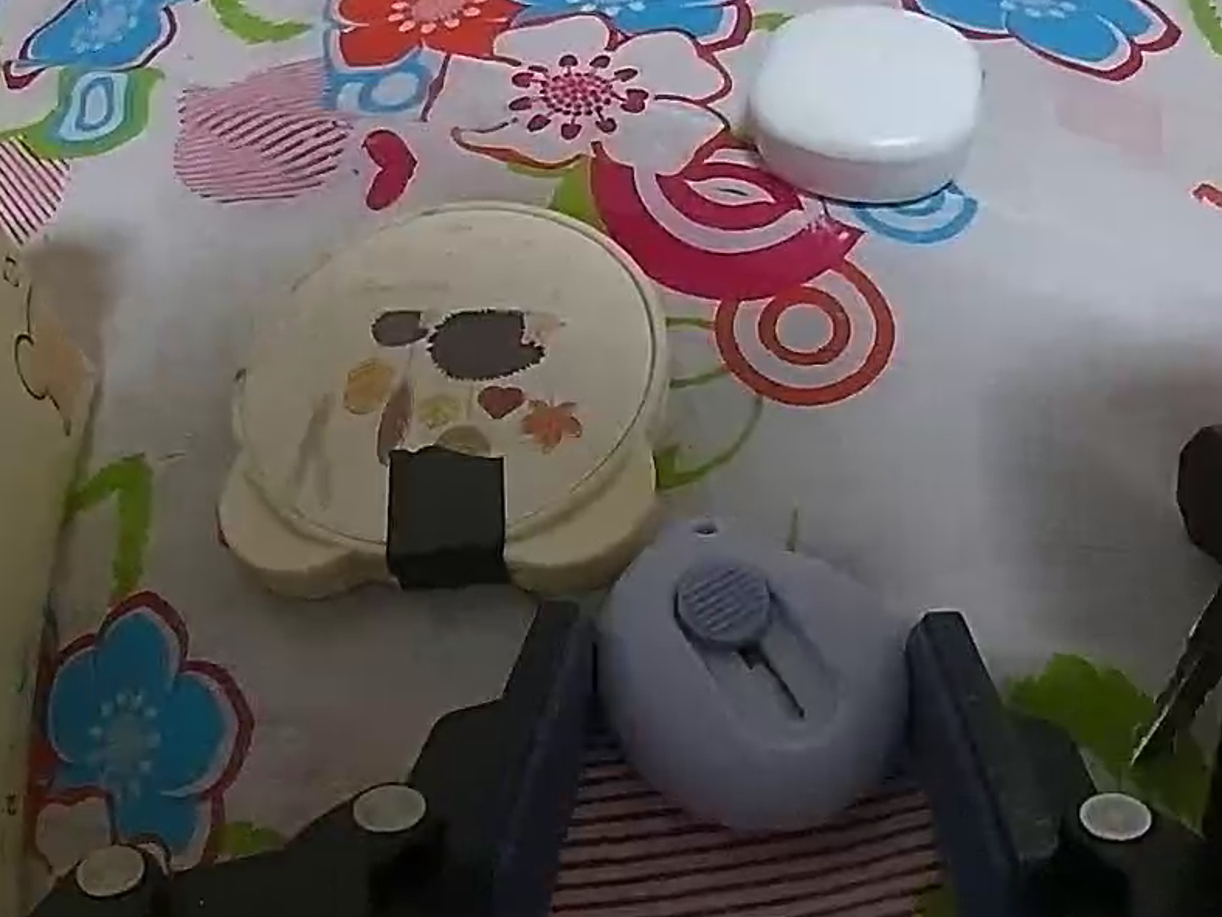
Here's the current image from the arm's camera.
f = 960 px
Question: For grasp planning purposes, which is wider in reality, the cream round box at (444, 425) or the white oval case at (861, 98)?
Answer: the cream round box

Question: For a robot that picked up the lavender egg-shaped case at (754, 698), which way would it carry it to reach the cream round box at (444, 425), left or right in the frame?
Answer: left

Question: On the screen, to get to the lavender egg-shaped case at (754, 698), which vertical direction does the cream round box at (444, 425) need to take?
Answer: down

